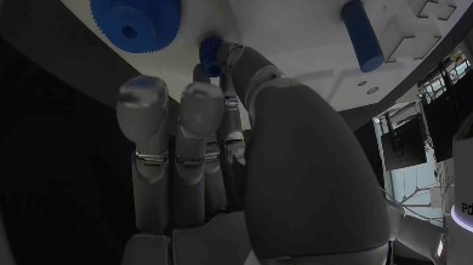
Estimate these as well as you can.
how long is the thing, the blue cylinder at 369,55
(in centimetres)
4.0

Can you measure the blue gear at 132,0 to the blue cylinder at 369,55? (in centimetres)
13.4

How much distance separates the camera from the blue cylinder at 369,55? (in centimetres)
7.8

Along the viewing direction, how far away is the blue gear at 132,0? (in centimetres)
6.4

